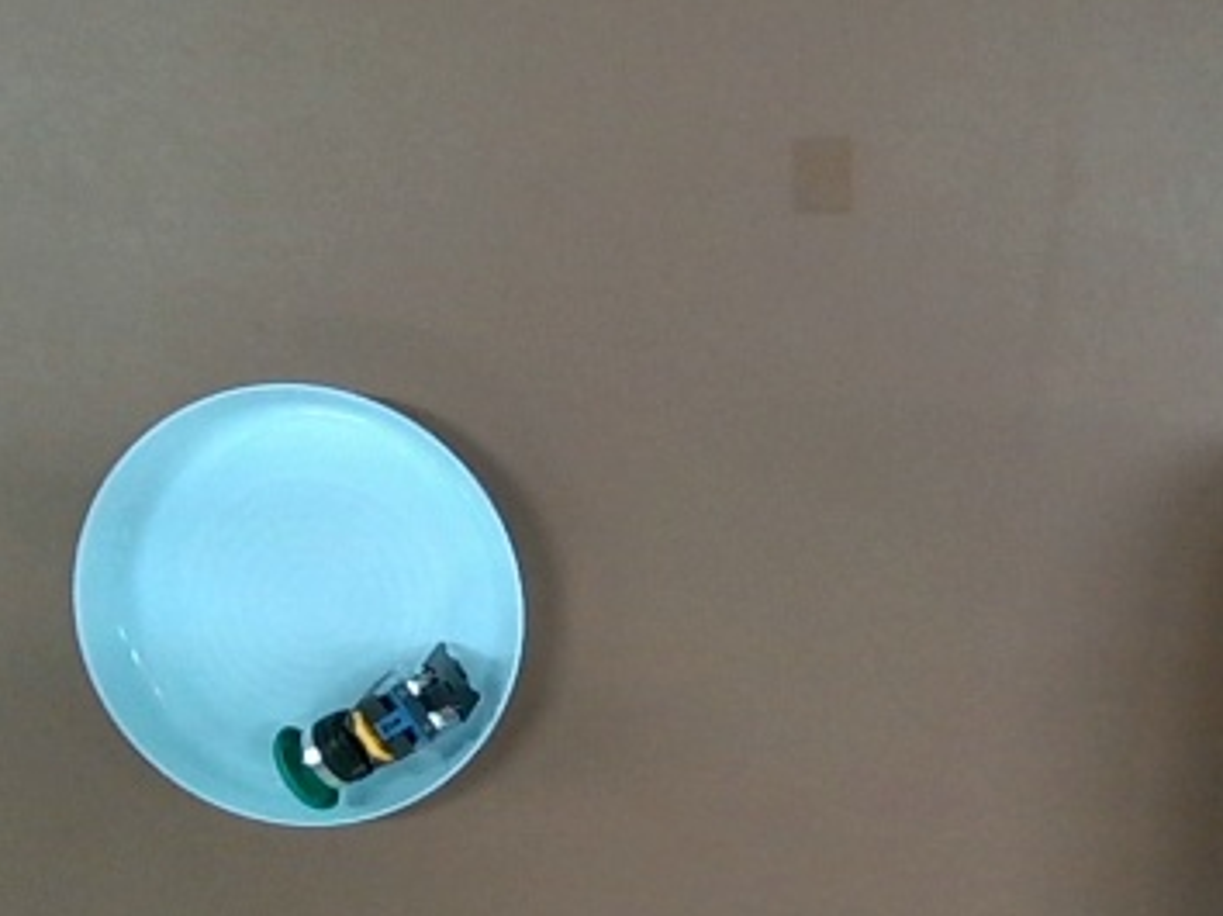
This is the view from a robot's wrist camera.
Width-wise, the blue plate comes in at 18.4 cm.
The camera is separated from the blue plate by 55.7 cm.
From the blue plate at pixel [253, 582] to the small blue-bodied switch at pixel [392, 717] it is 8.8 cm.
